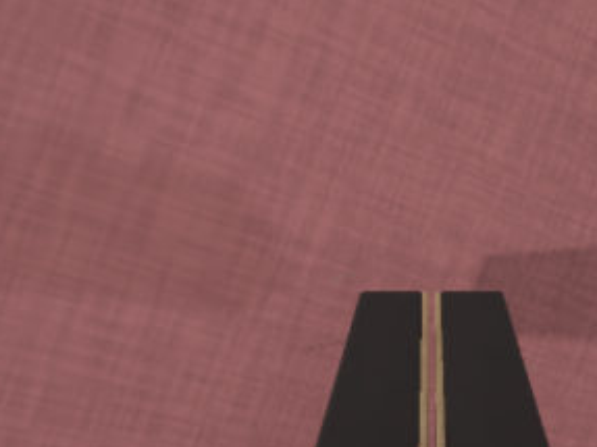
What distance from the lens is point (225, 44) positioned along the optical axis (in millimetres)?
106

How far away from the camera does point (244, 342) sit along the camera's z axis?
0.112 metres

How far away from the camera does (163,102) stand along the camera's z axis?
10.6cm

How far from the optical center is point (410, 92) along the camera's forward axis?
110 mm

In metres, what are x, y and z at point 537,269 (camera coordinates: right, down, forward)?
(0.045, 0.009, 0.116)

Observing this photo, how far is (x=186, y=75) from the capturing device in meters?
0.106

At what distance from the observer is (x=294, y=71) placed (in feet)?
0.353

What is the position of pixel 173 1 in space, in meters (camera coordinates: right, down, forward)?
(-0.018, -0.034, 0.105)

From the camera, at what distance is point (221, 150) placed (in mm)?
108

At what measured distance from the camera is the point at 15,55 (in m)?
0.104

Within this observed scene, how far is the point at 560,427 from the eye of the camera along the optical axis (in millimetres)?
121
